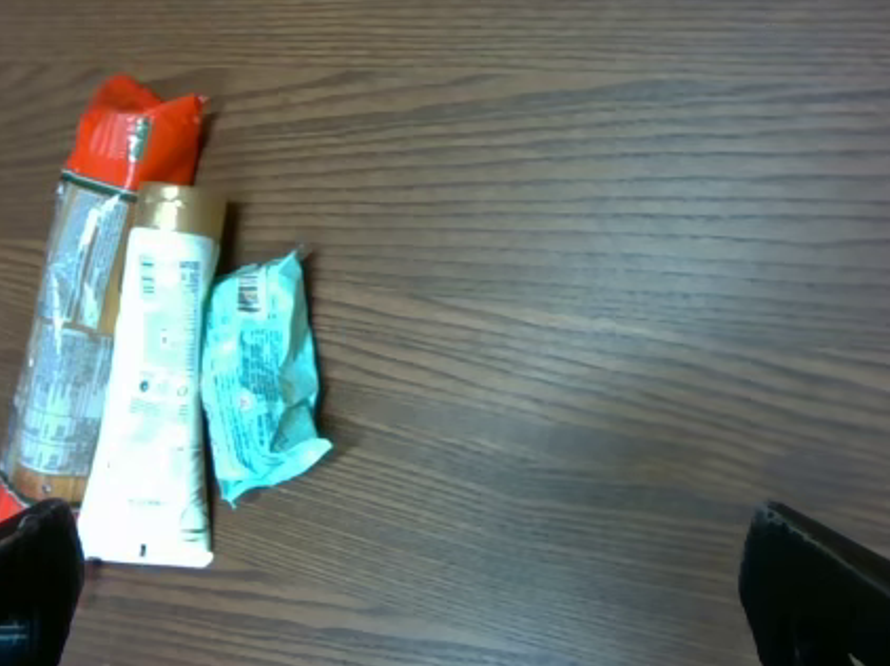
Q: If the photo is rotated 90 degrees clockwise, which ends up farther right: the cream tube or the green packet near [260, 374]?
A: the green packet
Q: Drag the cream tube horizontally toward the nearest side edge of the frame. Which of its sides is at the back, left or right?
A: right
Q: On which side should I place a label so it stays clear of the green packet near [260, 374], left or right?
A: right
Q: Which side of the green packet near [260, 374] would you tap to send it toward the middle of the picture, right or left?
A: left
